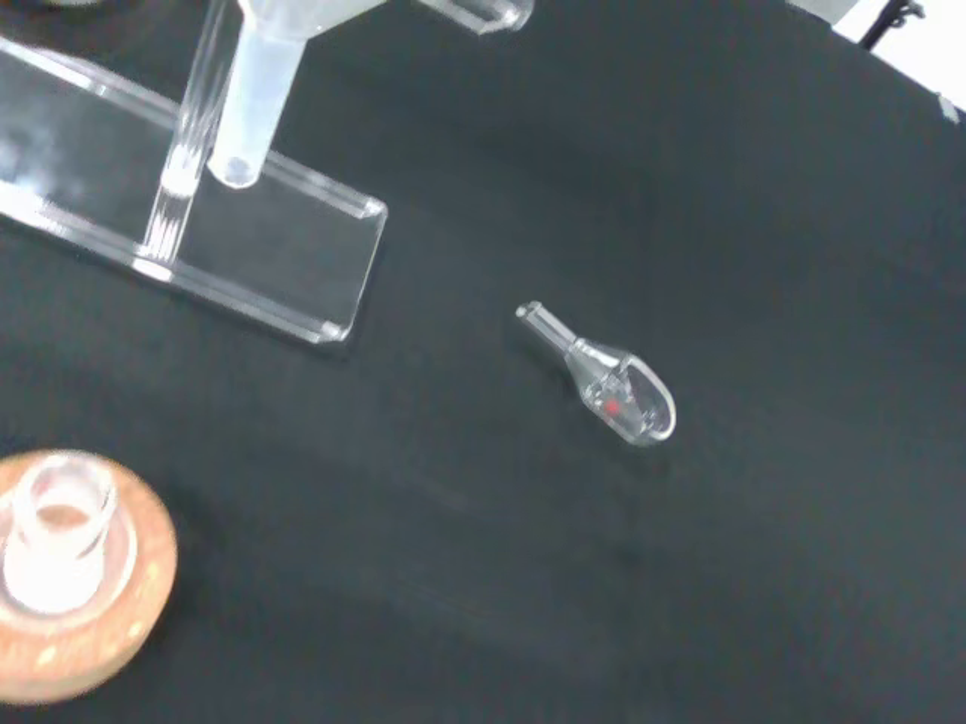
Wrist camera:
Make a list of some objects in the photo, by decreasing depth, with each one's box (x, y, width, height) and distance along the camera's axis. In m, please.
1. clear glass flask: [516, 302, 160, 144], 0.503 m
2. clear acrylic stand: [0, 0, 533, 344], 0.439 m
3. round wooden base: [0, 451, 177, 253], 0.297 m

